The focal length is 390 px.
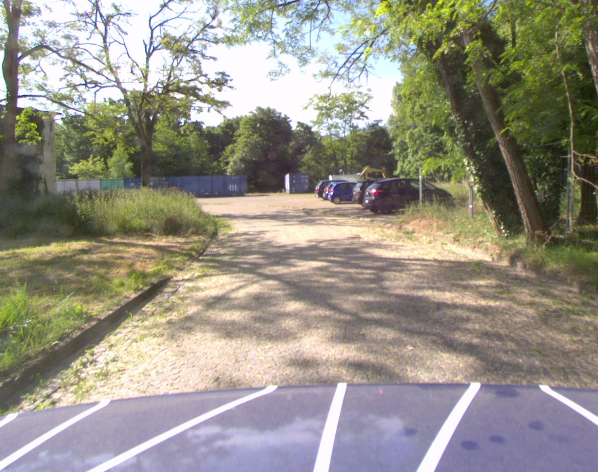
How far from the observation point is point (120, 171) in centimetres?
5370

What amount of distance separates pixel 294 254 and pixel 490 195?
4.63 meters

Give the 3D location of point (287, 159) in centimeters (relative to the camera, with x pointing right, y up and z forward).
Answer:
(-137, 1232, 6242)

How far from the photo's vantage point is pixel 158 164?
71.3 meters

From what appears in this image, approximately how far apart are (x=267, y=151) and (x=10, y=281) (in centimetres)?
5848

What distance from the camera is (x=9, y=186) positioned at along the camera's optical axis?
14.6 metres

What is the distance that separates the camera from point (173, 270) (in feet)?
28.3

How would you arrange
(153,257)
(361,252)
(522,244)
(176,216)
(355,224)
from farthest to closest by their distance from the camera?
(355,224)
(176,216)
(153,257)
(361,252)
(522,244)

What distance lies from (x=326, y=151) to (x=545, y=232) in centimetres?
5843

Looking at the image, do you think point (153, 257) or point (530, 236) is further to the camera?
point (153, 257)

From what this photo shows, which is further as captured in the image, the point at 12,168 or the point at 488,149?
the point at 12,168

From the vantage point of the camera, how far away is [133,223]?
44.5ft

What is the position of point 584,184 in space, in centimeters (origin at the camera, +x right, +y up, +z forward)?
(676, 117, 849)

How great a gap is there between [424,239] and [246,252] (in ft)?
16.1

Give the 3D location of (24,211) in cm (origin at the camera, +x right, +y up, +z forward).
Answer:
(-853, 87, 1362)

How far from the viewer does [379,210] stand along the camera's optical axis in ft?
59.1

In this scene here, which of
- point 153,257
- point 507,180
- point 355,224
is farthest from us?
point 355,224

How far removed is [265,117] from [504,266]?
58.0 m

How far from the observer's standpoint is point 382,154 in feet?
190

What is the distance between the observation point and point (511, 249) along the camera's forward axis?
23.8ft

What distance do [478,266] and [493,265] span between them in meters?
0.30

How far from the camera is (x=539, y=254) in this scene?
245 inches

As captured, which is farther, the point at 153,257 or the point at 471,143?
the point at 153,257
